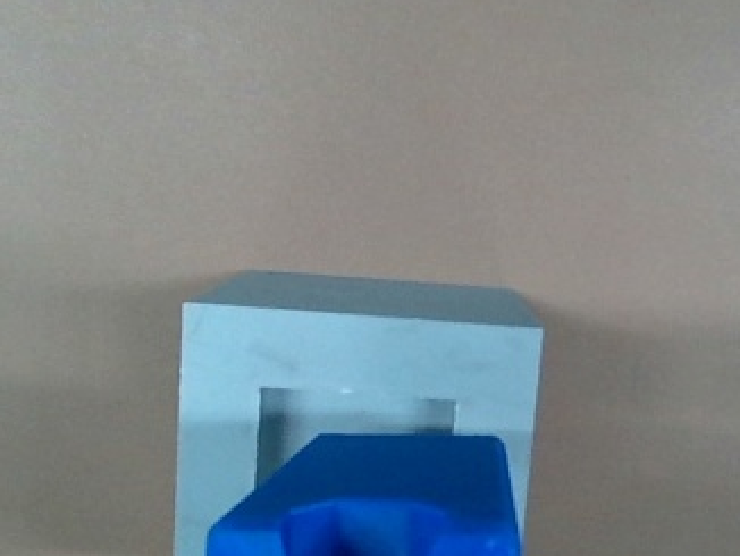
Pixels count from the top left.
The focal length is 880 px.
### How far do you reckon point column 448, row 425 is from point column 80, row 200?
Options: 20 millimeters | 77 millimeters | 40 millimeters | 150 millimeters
150 millimeters

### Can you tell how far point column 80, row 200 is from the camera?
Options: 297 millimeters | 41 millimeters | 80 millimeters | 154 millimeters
297 millimeters

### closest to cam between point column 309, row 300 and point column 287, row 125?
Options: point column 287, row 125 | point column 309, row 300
point column 309, row 300

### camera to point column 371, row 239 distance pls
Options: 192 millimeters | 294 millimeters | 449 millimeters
294 millimeters

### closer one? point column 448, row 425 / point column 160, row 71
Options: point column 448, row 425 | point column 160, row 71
point column 448, row 425

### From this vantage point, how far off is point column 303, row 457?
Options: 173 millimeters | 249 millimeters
173 millimeters

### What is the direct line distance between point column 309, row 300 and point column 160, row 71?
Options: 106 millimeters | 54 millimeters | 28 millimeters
106 millimeters

